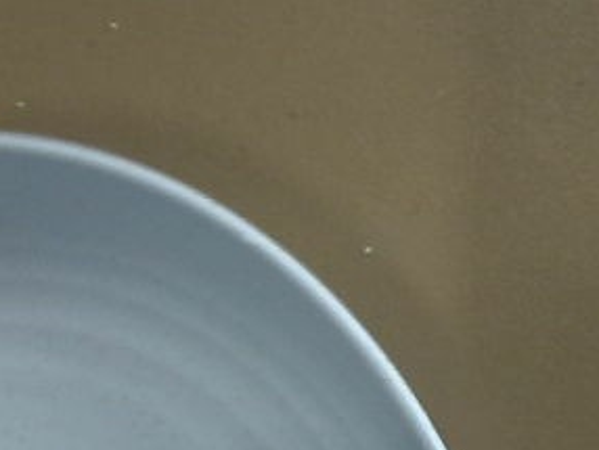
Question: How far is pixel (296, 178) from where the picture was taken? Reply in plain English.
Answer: It's about 0.196 metres away.

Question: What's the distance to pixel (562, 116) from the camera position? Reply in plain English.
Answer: 0.181 metres, roughly.

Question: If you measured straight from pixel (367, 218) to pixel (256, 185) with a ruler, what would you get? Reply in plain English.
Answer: Close to 0.025 metres.

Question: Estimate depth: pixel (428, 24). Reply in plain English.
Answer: It's 0.194 metres away.

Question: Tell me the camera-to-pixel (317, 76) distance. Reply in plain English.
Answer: Pixel (317, 76) sits about 0.199 metres away.

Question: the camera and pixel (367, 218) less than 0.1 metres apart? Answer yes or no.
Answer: No.

